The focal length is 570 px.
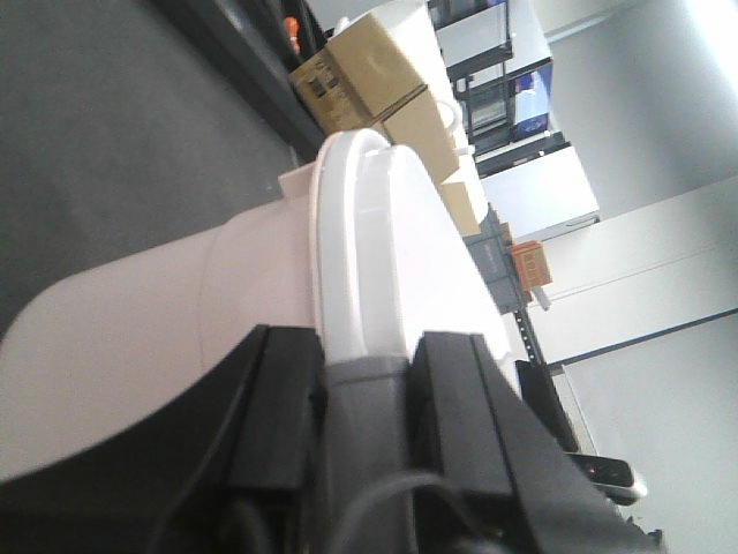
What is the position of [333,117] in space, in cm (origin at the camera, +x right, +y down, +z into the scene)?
(-5.1, -31.0, 131.7)

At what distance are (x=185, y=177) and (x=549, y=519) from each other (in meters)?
0.688

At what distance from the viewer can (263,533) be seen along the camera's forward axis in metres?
0.075

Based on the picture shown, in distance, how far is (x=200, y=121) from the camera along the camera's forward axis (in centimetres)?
81.0

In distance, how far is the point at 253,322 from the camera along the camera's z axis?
19.6cm

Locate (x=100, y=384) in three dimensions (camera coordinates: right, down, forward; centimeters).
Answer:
(-10.3, 5.4, 23.3)

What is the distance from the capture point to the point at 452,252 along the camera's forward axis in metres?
0.294

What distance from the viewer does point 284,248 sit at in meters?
0.201

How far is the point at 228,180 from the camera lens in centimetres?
83.8

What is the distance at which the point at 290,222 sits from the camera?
210 millimetres

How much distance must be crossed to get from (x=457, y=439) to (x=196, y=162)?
0.716 metres

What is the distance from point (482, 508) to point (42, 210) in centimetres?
45.7

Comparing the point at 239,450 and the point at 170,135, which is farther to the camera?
the point at 170,135

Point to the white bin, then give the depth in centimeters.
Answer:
(163, 335), 22.4 centimeters

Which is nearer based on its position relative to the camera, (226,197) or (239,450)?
(239,450)

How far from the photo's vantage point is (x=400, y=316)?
149 mm

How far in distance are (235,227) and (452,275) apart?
0.110 m

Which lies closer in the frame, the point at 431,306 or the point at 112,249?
the point at 431,306

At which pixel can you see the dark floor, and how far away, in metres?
(105,128), 0.573 metres
